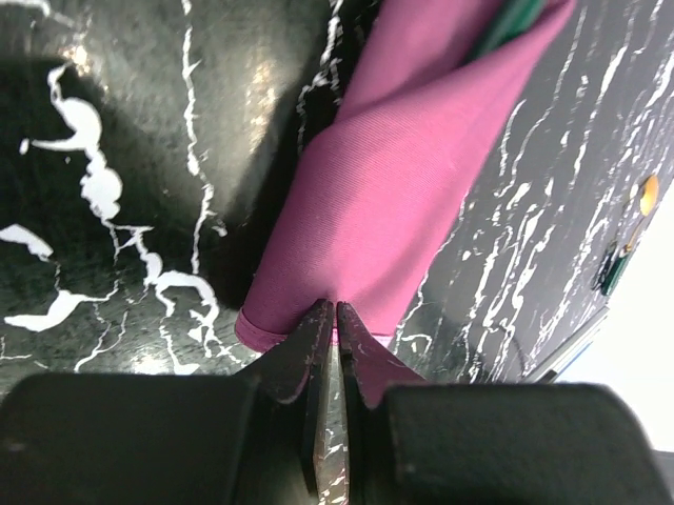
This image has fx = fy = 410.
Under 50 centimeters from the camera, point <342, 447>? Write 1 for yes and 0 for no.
1
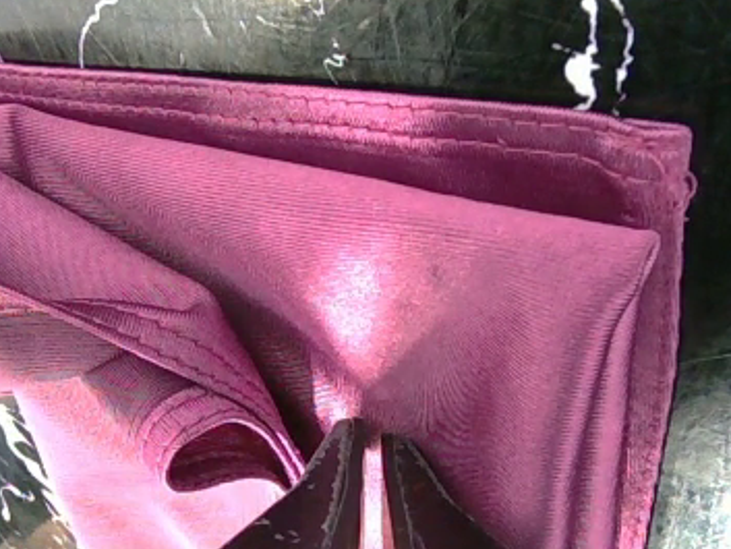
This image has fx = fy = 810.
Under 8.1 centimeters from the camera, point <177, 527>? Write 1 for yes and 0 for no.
0
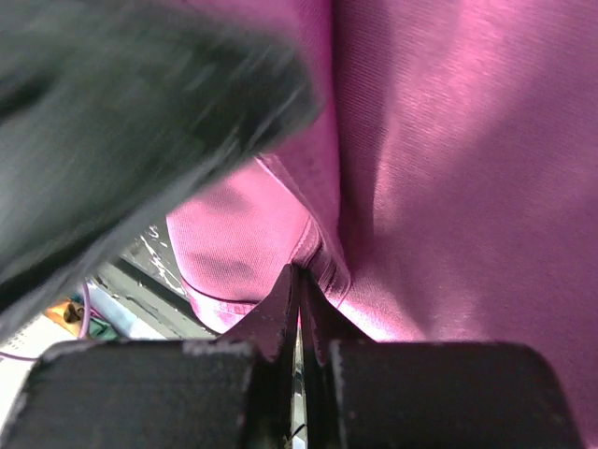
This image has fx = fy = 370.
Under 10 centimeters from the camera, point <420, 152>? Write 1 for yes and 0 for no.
1
